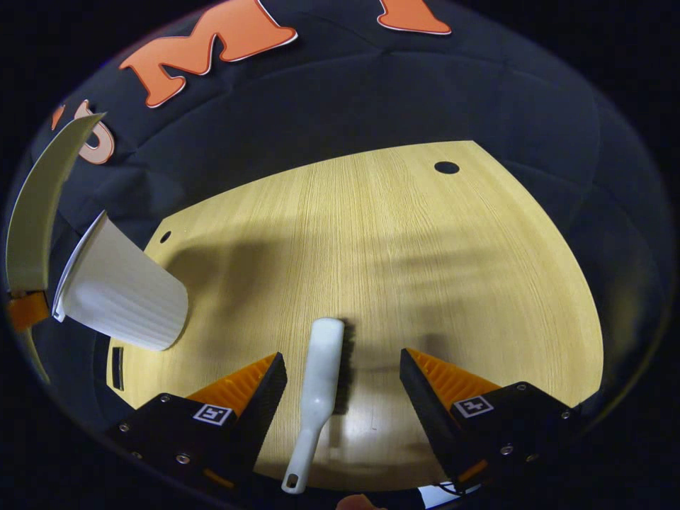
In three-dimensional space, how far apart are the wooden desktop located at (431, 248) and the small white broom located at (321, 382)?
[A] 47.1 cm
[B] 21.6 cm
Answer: [B] 21.6 cm
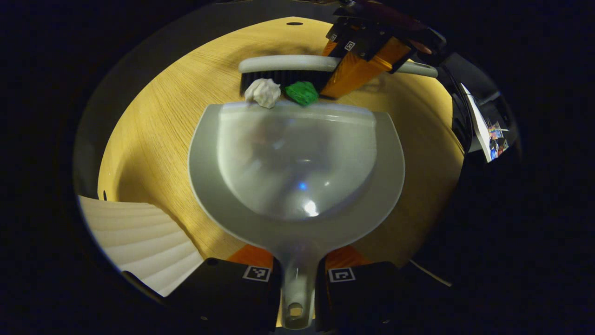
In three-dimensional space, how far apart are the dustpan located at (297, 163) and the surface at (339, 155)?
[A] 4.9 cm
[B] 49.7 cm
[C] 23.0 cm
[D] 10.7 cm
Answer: [A] 4.9 cm
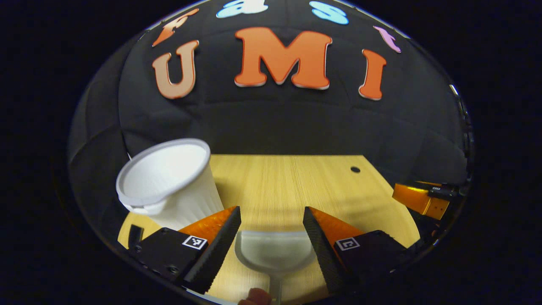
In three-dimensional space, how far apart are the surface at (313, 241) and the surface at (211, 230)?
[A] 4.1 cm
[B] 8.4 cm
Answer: [B] 8.4 cm
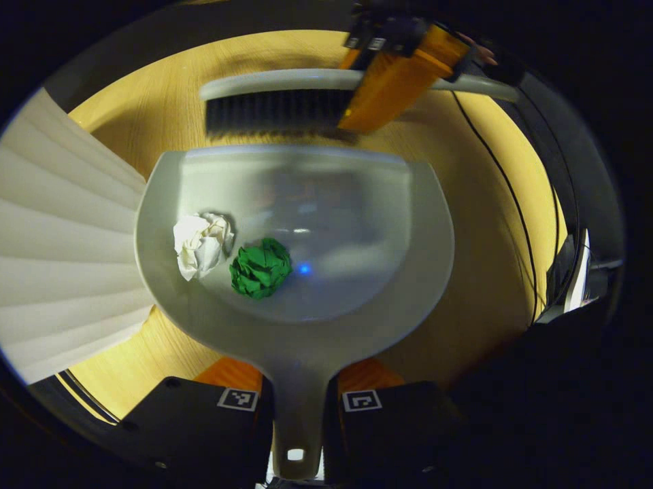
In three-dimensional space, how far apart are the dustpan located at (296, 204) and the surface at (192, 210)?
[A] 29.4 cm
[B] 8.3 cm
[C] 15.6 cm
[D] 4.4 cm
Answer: [B] 8.3 cm
